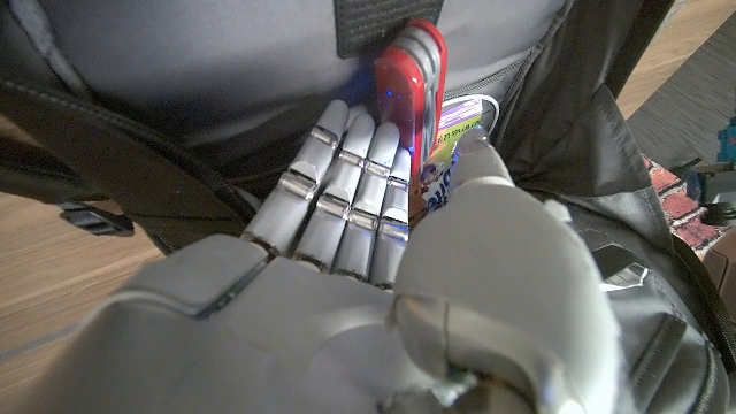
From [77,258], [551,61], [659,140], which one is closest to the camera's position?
[551,61]

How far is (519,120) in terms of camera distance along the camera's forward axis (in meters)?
0.270

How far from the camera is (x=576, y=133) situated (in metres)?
0.222

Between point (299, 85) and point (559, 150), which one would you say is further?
point (559, 150)

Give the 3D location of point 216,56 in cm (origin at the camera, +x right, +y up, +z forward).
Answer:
(-6.6, 6.3, 10.9)

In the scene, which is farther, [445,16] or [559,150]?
[559,150]

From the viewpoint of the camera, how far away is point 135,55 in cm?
9.8

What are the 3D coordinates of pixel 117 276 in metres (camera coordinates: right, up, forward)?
(-0.295, -0.065, 0.296)

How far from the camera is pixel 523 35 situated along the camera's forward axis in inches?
7.54

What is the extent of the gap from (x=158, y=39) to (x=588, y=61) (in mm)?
274

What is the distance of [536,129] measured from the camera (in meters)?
0.255

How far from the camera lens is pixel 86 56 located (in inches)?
3.69

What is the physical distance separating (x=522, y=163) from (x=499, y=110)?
5.9 centimetres

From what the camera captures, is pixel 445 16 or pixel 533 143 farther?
pixel 533 143

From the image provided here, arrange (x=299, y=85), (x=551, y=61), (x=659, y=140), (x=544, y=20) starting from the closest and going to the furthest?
(x=299, y=85), (x=544, y=20), (x=551, y=61), (x=659, y=140)

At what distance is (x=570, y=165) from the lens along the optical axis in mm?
231

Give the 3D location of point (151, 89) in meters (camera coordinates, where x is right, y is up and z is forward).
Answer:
(-0.094, 0.050, 0.108)

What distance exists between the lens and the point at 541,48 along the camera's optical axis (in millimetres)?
215

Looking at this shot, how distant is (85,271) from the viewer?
27.0 cm

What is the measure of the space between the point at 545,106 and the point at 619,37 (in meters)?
0.067

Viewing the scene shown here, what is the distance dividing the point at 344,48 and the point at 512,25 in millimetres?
127

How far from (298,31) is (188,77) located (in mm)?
51

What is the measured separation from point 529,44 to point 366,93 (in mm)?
153
